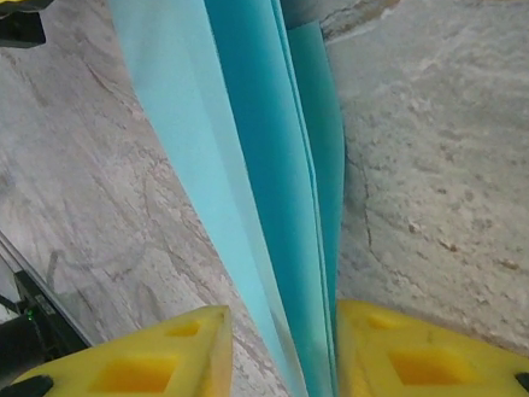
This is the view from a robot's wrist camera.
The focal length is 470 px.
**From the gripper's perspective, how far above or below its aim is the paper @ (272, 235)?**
Up 1.2 cm.

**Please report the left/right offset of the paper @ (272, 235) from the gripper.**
Left 0.2 cm.

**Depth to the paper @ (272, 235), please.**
~10.0 cm.

